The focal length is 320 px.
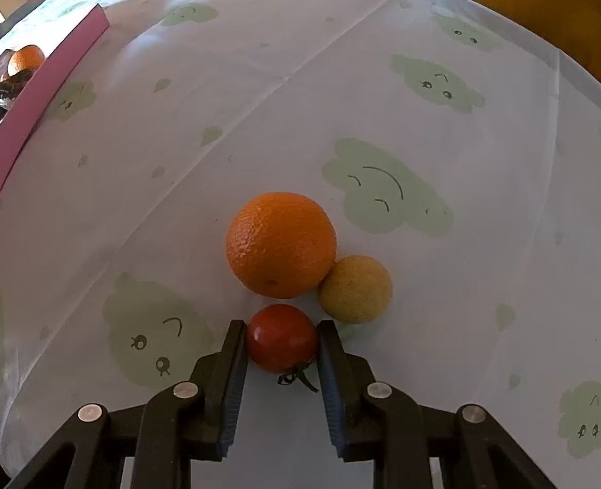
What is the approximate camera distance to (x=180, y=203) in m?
0.145

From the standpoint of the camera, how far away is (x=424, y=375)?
0.383ft

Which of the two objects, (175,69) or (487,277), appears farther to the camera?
(175,69)

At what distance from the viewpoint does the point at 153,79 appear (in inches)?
7.07

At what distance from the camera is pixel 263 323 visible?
0.109 meters

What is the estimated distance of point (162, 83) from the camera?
0.177 m

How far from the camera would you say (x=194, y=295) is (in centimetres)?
12.9

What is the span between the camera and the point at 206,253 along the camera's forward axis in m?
0.136

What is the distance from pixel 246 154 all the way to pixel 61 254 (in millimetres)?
114

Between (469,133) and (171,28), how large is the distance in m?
0.241

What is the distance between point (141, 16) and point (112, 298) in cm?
27.5

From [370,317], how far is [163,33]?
259mm

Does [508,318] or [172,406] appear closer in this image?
[172,406]

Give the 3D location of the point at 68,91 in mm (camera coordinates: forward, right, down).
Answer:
(186, -186, -126)

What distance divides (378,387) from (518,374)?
3.54 inches

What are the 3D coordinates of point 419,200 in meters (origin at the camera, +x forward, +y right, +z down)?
(0.146, 0.058, -0.021)

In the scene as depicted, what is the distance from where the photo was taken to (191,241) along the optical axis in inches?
5.42

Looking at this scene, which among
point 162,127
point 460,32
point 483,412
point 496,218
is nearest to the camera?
point 483,412

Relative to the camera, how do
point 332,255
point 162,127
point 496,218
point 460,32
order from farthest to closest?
point 460,32
point 162,127
point 496,218
point 332,255

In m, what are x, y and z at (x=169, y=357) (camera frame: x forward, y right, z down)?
(0.119, -0.054, 0.047)

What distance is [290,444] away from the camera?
10.7 centimetres

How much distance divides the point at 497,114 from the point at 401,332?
0.507 ft

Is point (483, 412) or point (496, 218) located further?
point (496, 218)
